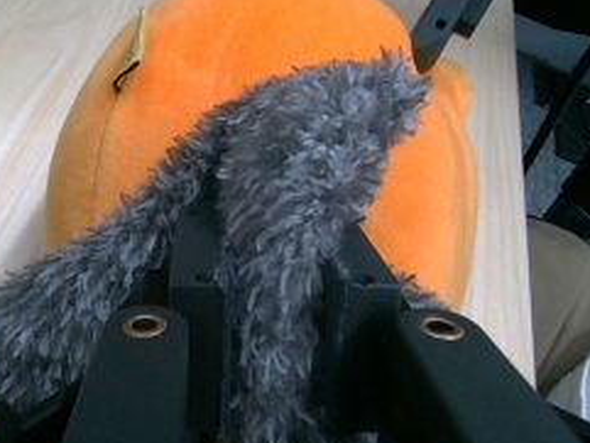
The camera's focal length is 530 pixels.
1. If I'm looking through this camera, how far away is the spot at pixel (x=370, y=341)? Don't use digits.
Eight centimetres.
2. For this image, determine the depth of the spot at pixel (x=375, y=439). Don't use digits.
Eight centimetres.
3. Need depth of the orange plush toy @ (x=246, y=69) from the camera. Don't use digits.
Thirteen centimetres.
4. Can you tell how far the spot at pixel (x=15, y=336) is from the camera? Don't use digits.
Eight centimetres.
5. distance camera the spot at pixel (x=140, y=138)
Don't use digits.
Thirteen centimetres.
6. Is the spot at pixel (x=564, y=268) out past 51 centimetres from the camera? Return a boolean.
False
